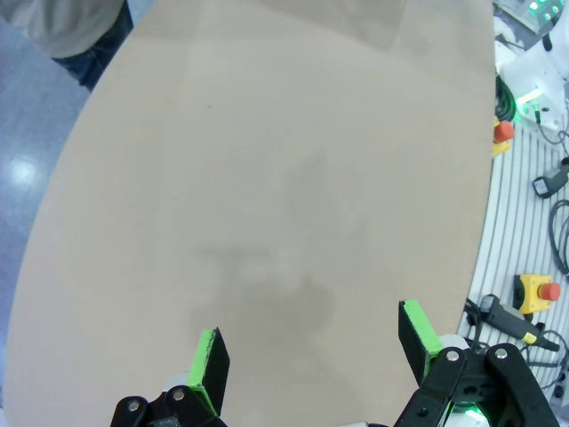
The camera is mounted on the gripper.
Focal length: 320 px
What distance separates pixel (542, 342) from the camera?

0.489m

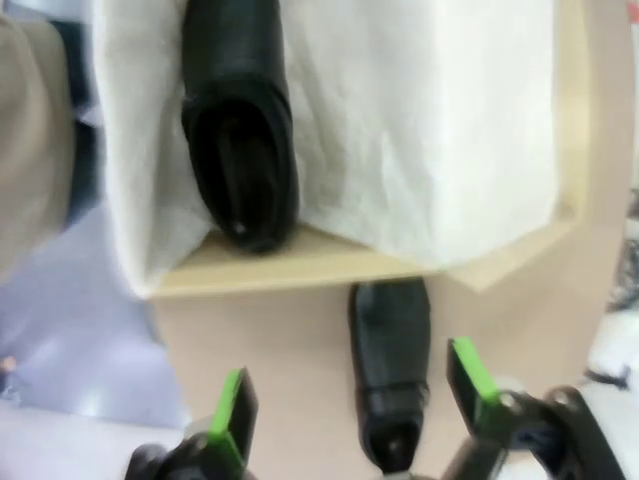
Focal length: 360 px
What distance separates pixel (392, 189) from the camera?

0.242m

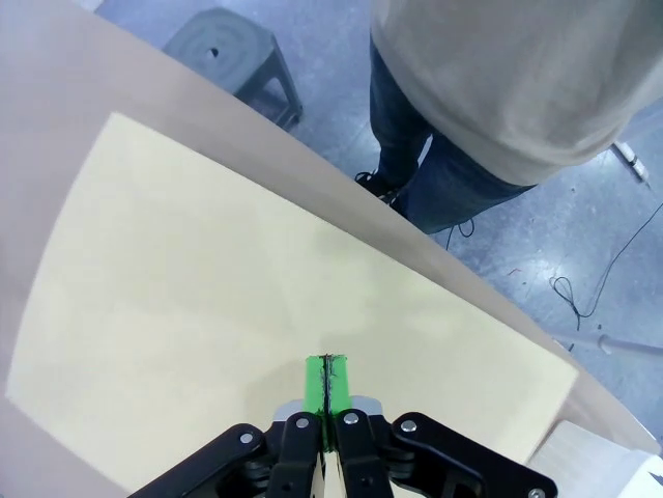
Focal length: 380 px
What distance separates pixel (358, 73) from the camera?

1.223m

